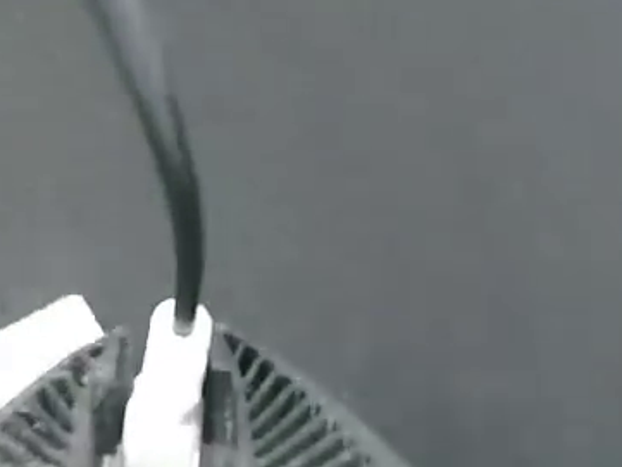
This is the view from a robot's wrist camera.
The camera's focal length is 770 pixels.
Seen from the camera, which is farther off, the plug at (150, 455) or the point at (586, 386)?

the point at (586, 386)

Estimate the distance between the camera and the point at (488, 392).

9.6 in

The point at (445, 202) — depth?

11.1 in

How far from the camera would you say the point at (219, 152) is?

11.0 in

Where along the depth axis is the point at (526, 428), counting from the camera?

9.4 in

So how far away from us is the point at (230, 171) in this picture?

10.8 in

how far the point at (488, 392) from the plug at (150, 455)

5.9 in

